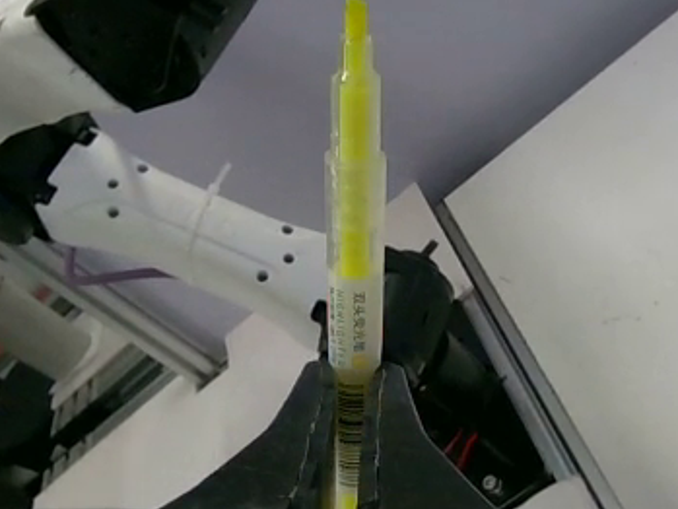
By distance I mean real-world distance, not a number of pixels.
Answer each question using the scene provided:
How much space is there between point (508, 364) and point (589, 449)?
9.9 cm

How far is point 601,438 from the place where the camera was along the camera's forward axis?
45.8 cm

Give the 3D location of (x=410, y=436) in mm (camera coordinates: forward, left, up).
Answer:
(102, -10, -25)

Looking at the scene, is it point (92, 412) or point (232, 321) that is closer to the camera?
point (232, 321)

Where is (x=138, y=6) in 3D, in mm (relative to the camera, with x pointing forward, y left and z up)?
(288, 73, 91)

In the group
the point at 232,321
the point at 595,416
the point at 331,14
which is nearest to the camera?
the point at 595,416

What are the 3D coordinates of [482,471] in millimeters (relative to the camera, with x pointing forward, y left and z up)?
(495, -95, -144)

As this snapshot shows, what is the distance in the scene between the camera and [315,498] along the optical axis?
83mm

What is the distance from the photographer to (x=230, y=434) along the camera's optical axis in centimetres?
73.0

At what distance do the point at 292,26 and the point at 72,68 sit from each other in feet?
1.216

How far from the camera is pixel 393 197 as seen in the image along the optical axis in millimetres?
781

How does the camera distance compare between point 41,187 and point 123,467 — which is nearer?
point 41,187

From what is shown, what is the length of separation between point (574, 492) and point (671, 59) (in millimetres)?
395

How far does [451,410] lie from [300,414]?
0.417 meters

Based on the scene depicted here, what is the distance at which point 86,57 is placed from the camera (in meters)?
0.323

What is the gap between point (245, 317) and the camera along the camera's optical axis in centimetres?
84.0

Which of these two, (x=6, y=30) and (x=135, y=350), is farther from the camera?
(x=135, y=350)

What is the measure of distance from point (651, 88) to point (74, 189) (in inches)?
18.33

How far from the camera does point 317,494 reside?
85 millimetres

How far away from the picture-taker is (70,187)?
47.6 centimetres

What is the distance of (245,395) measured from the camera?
0.753 m

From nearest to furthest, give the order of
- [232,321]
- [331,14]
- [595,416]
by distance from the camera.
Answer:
[595,416] < [331,14] < [232,321]

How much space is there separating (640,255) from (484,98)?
26.9 cm
